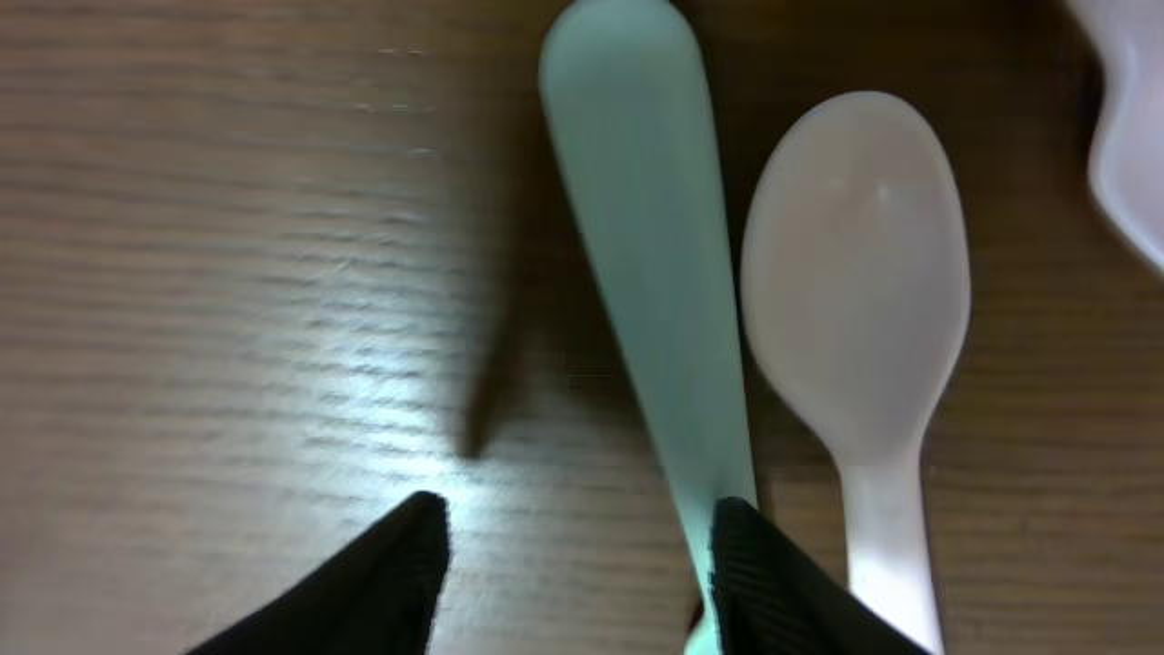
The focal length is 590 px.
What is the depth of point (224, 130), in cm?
8.9
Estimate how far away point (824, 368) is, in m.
0.096
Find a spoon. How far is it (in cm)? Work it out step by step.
Location: (855, 272)
Opposite edges: (764, 372), (950, 372)
Size in the image = 950 − 764 = 186 px
Real size ≈ 3.1 cm
Depth = focal length × real size / size in the image = 590 × 3.1 / 186 = 9.8 cm
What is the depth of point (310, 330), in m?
0.100
